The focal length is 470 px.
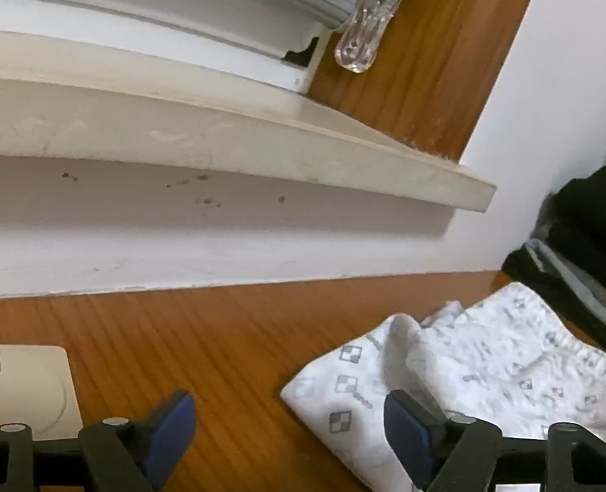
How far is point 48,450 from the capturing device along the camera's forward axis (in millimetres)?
78

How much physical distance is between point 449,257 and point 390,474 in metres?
0.340

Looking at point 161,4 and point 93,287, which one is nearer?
point 93,287

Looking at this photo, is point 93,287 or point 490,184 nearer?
point 93,287

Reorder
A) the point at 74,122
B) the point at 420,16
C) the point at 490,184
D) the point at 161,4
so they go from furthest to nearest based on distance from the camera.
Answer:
the point at 490,184
the point at 420,16
the point at 161,4
the point at 74,122

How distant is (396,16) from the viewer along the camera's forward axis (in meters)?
0.311

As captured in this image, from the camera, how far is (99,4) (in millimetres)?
231

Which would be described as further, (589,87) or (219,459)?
(589,87)

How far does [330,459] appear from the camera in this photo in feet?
0.620

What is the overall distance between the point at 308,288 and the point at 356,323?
4.2 cm

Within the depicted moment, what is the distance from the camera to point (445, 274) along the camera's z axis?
48.1 cm

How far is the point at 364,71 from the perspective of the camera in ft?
1.088

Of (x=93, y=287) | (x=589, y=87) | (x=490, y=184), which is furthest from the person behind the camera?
(x=589, y=87)

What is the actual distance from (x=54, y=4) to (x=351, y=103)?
0.723ft

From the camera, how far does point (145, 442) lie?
0.306ft

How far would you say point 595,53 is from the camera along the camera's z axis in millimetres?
491

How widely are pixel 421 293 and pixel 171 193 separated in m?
0.253

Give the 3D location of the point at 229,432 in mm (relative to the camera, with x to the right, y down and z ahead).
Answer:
(-30, 76, 182)

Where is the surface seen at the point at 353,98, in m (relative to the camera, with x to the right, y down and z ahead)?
(0.038, -0.111, 0.343)

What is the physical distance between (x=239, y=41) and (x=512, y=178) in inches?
13.47

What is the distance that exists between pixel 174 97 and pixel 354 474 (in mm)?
165

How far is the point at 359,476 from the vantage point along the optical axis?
0.589 feet

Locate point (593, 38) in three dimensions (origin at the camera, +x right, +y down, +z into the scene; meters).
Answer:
(0.363, -0.268, 0.469)
